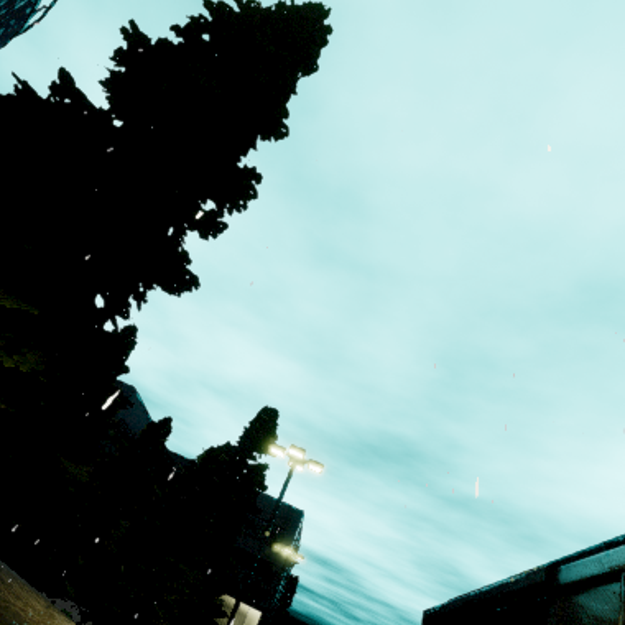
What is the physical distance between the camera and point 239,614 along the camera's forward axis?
142 ft

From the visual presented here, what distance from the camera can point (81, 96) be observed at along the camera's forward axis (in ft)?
26.5

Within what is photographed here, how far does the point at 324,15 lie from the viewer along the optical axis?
1466cm

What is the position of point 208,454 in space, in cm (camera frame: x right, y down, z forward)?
(-648, 843, 3188)

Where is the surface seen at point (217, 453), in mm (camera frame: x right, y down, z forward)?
(-5916, 8360, 32038)

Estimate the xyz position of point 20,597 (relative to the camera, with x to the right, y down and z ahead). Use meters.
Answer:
(-10.60, 10.18, 18.95)

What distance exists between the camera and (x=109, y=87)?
10.3 m

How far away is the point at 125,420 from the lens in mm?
45029

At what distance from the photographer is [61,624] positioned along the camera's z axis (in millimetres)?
20177

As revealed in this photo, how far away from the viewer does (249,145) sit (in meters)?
13.0

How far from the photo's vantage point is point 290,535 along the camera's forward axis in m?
53.8

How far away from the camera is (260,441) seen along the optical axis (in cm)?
3223
